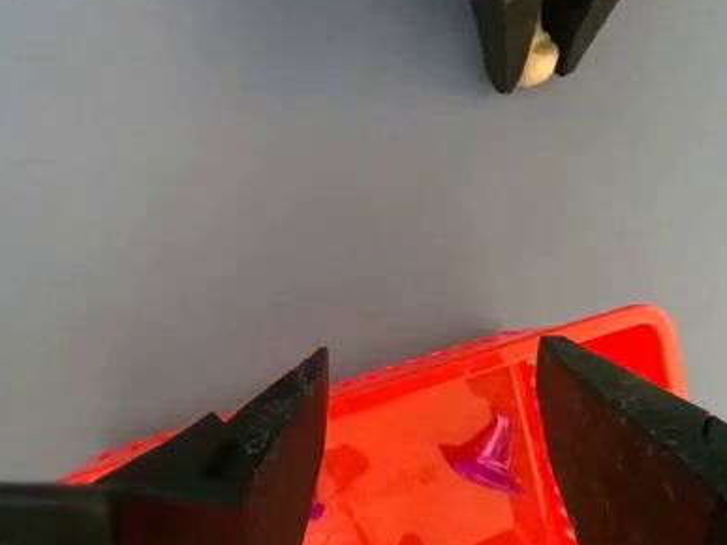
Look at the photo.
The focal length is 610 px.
The distance from the camera to the surface at (x=354, y=457) is 7 inches.
The surface at (x=87, y=153) sits 6 inches from the camera.
The estimated depth of the surface at (x=177, y=371) from the camera is 7 inches.
From where the picture was taken, the surface at (x=433, y=115) is about 7 inches away.
The range from the camera to the surface at (x=532, y=376) is 7 inches.
